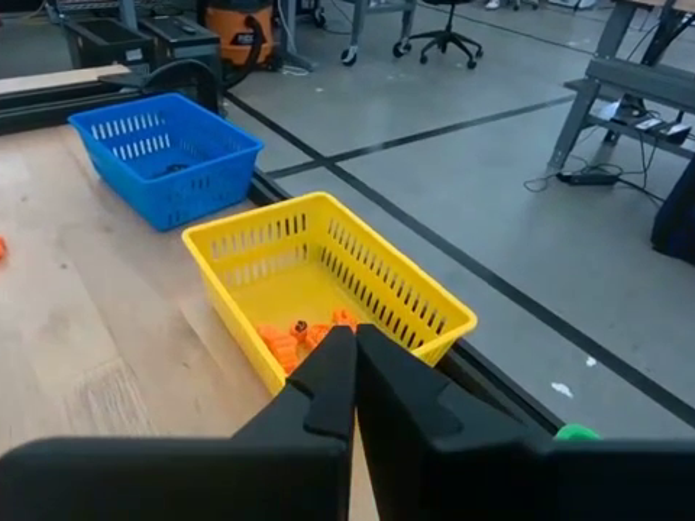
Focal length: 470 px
Q1. how far behind the spot at (128,375), depth-wise, is the spot at (0,61)? Measure in m. Digits only.
A1. 2.53

Q2. What is the distance between the camera and the spot at (650,329)? Measure in m. Digits only.
A2. 1.62

Q3. Which has the larger depth value, the spot at (539,210) or the spot at (500,392)?
A3. spot at (539,210)

